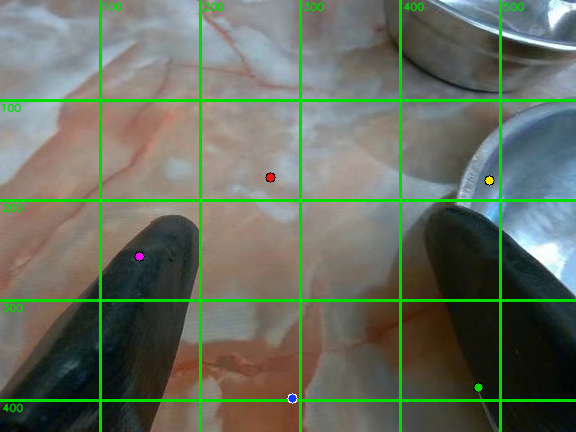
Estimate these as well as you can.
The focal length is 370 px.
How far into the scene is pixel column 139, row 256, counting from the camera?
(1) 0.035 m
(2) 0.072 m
2
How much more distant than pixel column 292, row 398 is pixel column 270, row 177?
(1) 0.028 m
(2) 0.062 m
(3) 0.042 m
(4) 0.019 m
3
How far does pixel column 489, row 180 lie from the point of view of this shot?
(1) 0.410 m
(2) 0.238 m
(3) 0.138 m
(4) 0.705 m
3
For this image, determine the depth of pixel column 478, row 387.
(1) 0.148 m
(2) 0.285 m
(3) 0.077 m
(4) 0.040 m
3
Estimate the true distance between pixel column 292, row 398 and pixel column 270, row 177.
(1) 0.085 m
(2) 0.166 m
1
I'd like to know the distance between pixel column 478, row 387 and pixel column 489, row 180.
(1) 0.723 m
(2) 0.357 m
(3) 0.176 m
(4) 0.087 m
4
